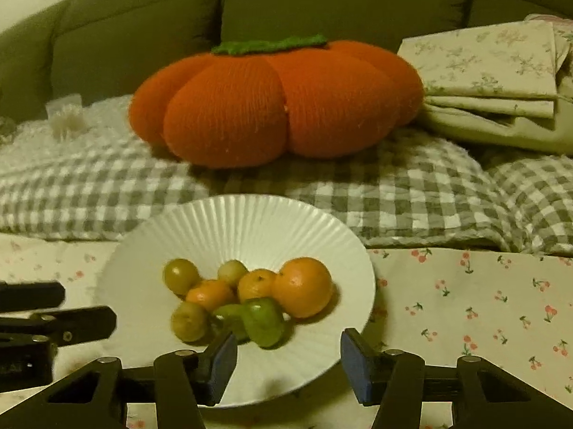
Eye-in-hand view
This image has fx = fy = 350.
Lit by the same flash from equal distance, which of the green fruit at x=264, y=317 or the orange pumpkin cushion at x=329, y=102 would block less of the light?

the green fruit

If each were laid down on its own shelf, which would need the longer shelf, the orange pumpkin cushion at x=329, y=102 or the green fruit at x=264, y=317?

the orange pumpkin cushion

